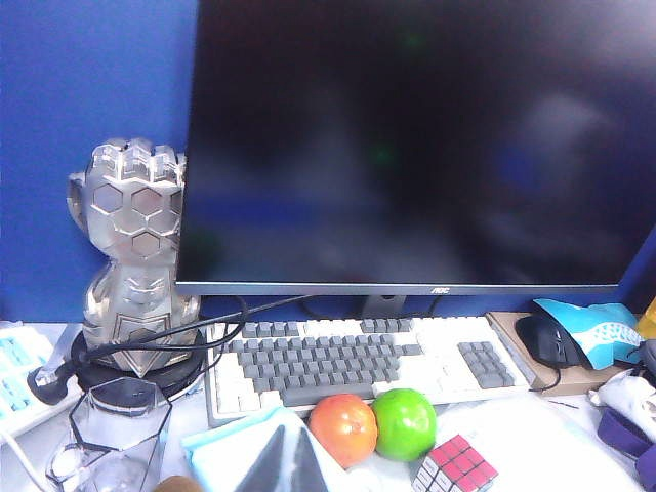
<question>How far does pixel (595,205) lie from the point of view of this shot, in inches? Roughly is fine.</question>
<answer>22 inches.</answer>
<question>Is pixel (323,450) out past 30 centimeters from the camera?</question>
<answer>yes</answer>
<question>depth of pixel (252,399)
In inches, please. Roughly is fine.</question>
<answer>Depth: 21 inches.</answer>
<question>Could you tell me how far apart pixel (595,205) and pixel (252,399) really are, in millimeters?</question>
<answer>Roughly 470 millimeters in a straight line.</answer>
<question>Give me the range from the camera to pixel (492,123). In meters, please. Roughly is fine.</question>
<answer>0.46 meters from the camera.</answer>
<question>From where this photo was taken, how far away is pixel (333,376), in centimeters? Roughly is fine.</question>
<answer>58 centimeters, roughly.</answer>
